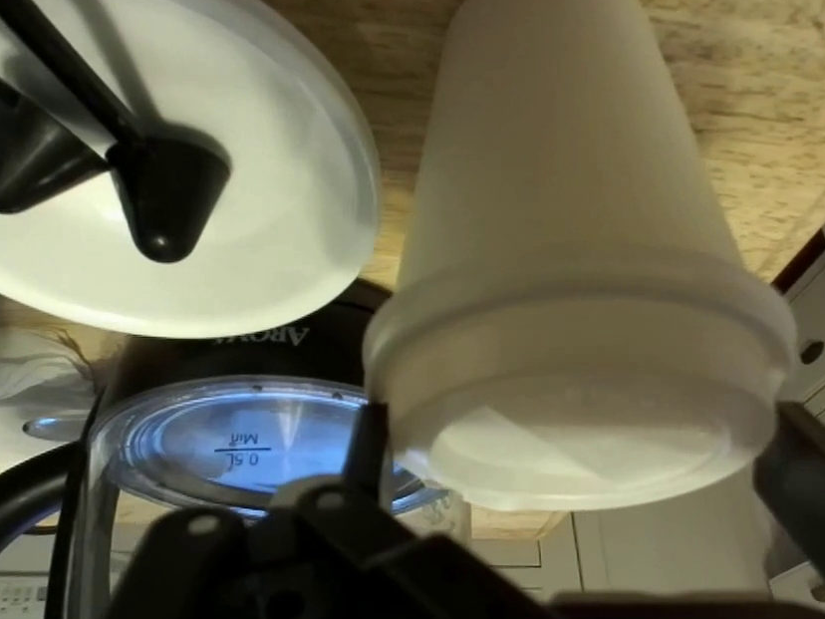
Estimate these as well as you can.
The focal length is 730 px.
The estimated distance from the white bowl at pixel (278,209) to the kettle at pixel (247,447) is 10 cm.
From the image, the width of the white lid is estimated at 8 cm.
In this image, the depth of the kettle is roughly 30 cm.
The z-distance from the camera to the white lid is 12 cm.
